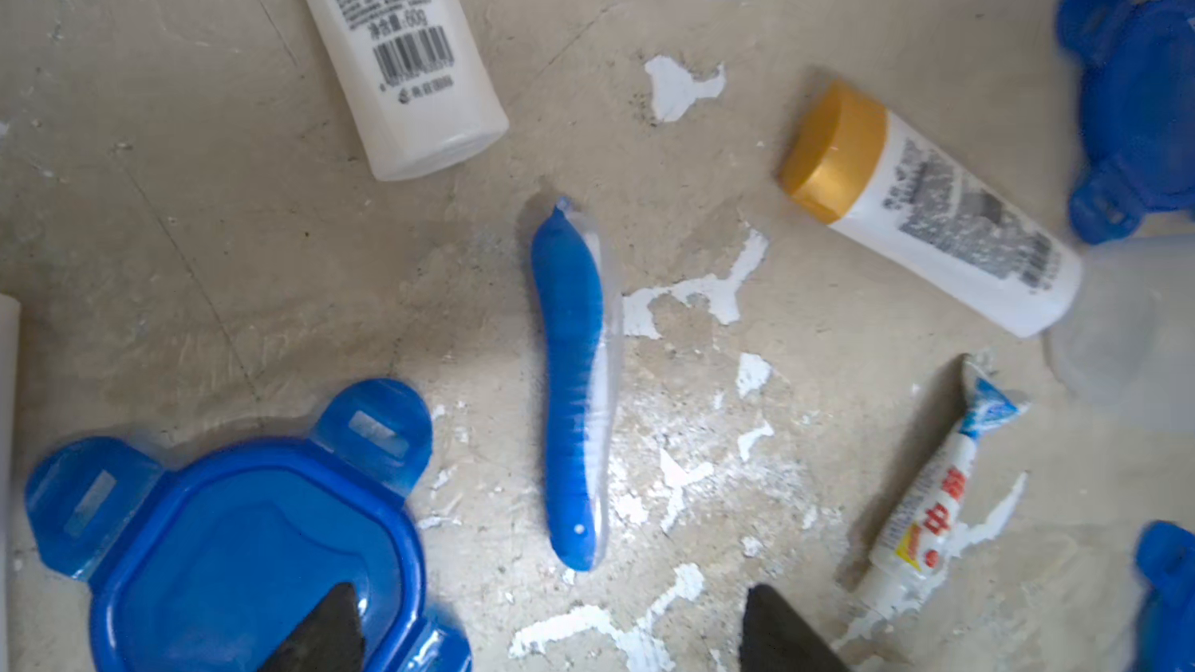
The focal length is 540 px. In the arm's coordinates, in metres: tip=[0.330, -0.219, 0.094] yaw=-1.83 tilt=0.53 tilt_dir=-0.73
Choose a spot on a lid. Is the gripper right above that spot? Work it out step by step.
Lid: at (1155, 49)
Going straight down, the gripper lands at: (488, 483)
Error right in the picture ≈ 0.285 m
Error up in the picture ≈ 0.156 m
Picture right, in the arm's axes = (cos(yaw), sin(yaw)) = (cos(-1.83), sin(-1.83)) = (-0.256, -0.967)
Picture up, in the arm's axes = (-sin(yaw), cos(yaw)) = (0.967, -0.256)
Move = error right × picture right + error up × picture up = 0.285 × (-0.256, -0.967) + 0.156 × (0.967, -0.256) = (0.078, -0.316) m
Target = tip + move = (0.330, -0.219) + (0.078, -0.316) = (0.408, -0.535) m
Distance to move = √(0.078² + (-0.316)²) = 0.325 m
Lined up (within 0.02 m)? 0.325 ≥ 0.02, so no
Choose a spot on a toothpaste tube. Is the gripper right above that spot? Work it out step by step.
Toothpaste tube: at (910, 551)
Going straight down, the gripper lands at: (488, 483)
Error right in the picture ≈ 0.153 m
Error up in the picture ≈ -0.031 m
Picture right, in the arm's axes = (cos(yaw), sin(yaw)) = (cos(-1.83), sin(-1.83)) = (-0.256, -0.967)
Picture up, in the arm's axes = (-sin(yaw), cos(yaw)) = (0.967, -0.256)
Move = error right × picture right + error up × picture up = 0.153 × (-0.256, -0.967) + (-0.031) × (0.967, -0.256) = (-0.069, -0.140) m
Target = tip + move = (0.330, -0.219) + (-0.069, -0.140) = (0.261, -0.359) m
Distance to move = √((-0.069)² + (-0.140)²) = 0.156 m
Lined up (within 0.02 m)? 0.156 ≥ 0.02, so no
